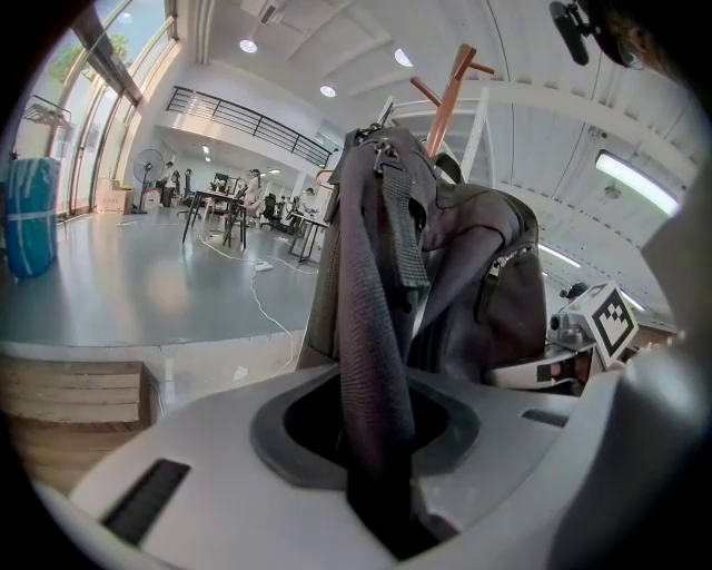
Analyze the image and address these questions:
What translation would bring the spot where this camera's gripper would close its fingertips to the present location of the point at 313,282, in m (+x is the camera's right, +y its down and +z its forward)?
(-0.618, -0.063, 2.048)

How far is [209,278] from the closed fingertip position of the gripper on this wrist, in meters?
1.893

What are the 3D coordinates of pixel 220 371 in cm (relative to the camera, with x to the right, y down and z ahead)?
(-88.1, 56.3, 80.9)

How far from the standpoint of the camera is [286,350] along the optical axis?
1.125m

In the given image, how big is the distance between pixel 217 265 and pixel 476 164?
2.627 meters

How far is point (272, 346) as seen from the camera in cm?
104.5

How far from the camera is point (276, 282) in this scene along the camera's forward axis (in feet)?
5.841

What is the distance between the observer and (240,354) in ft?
2.941

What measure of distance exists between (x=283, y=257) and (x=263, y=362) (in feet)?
6.531

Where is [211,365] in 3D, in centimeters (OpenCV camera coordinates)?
(-90.5, 50.9, 76.5)

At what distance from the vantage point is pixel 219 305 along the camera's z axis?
1064 millimetres

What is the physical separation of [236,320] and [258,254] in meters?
1.694

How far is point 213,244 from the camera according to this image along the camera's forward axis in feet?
6.754

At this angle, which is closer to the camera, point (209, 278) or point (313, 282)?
point (209, 278)

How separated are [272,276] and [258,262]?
48.1 cm

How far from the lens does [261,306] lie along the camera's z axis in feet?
4.185

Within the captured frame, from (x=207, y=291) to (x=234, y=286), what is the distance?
0.255 meters

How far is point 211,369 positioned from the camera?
0.766m

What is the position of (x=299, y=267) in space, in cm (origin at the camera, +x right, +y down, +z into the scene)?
(-92.1, -23.6, 249.1)

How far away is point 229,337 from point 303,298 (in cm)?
85.2

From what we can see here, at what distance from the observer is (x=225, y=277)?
4.706 ft
